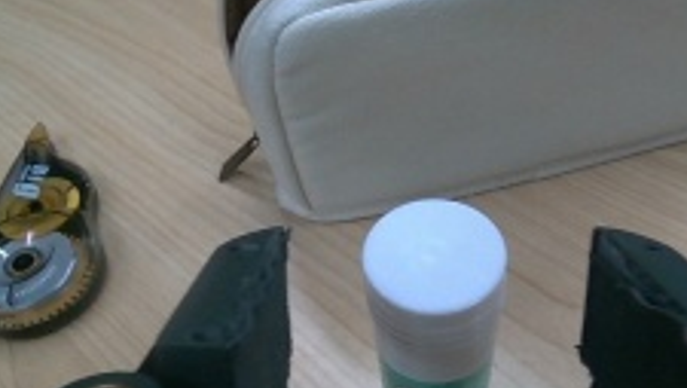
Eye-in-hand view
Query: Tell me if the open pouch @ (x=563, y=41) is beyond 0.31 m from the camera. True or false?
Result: false
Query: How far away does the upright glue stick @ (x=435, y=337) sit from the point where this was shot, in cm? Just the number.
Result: 9
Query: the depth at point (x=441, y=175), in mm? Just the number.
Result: 233
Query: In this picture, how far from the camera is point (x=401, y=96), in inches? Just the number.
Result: 8
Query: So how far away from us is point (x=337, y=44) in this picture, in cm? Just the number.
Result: 18
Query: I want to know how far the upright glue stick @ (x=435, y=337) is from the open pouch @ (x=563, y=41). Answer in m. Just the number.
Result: 0.13
